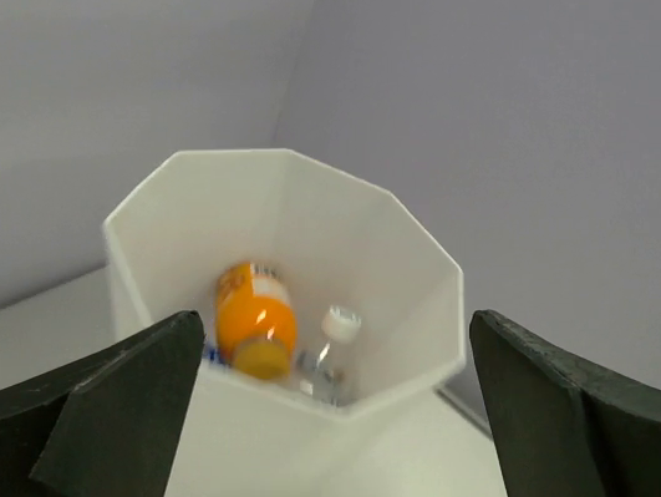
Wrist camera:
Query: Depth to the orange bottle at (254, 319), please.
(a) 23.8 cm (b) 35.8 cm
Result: (b)
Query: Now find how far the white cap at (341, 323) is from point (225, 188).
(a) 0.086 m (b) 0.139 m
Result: (b)
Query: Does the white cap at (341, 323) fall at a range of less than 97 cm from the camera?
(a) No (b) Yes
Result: (b)
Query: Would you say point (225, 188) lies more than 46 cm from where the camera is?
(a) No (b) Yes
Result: (a)
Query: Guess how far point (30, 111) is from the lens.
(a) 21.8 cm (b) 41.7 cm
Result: (b)
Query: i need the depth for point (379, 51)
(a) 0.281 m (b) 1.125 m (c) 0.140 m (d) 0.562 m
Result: (d)
